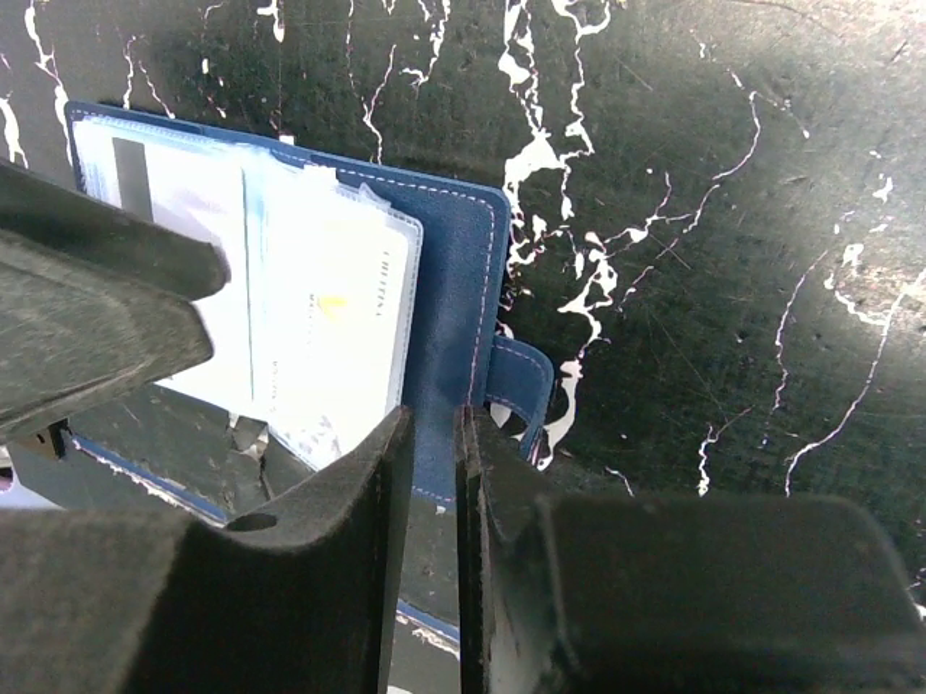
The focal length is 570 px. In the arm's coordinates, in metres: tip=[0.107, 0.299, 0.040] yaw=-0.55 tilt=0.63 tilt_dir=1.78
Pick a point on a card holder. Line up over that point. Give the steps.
Card holder: pixel (460, 365)
Going straight down, the gripper lands at: (471, 378)
Offset right in the picture ≈ -0.003 m
Offset up in the picture ≈ 0.004 m
Picture right, in the arm's axes = (cos(yaw), sin(yaw)) = (cos(-0.55), sin(-0.55)) = (0.853, -0.523)
Picture up, in the arm's axes = (-sin(yaw), cos(yaw)) = (0.523, 0.853)
Move = offset right · picture right + offset up · picture up = -0.003 · (0.853, -0.523) + 0.004 · (0.523, 0.853) = (0.000, 0.005) m
Target = tip + move = (0.107, 0.299) + (0.000, 0.005) = (0.107, 0.304) m
Length of the move = √(0.000² + 0.005²) = 0.005 m
Lined up to begin with (within 0.02 m)? 0.005 < 0.02, so yes
